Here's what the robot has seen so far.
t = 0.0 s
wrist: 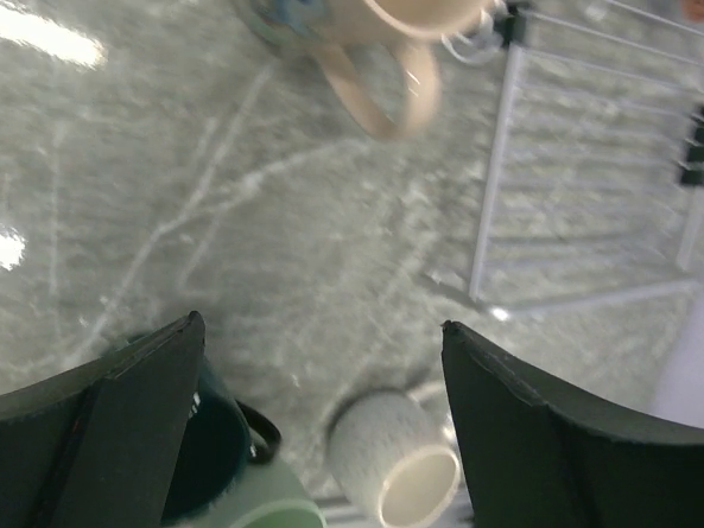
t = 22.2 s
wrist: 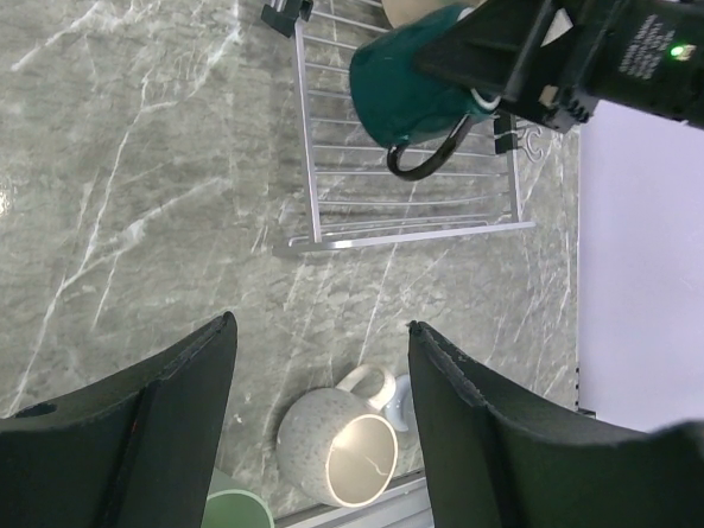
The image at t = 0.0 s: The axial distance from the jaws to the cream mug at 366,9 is 10 cm.
